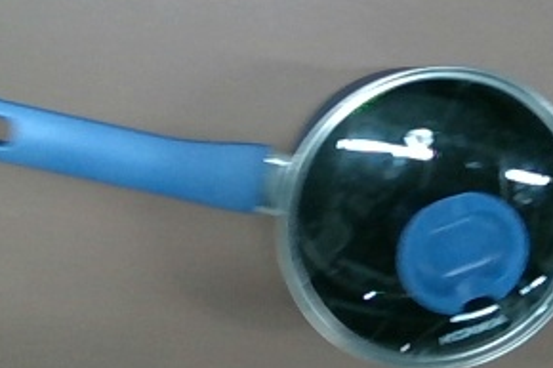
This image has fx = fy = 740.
For the handle to have a smaller x coordinate than the knob, which way must the x-axis increase across the image: left or right?
Answer:
Right
If the knob is struck on the side facing away from the handle, which way does it get knocked from the camera's view, right or left?
Answer:
Left
If each object's y is its pixel distance from the top edge of the image, which is nearer zero, the knob or the handle?
Answer:
The handle
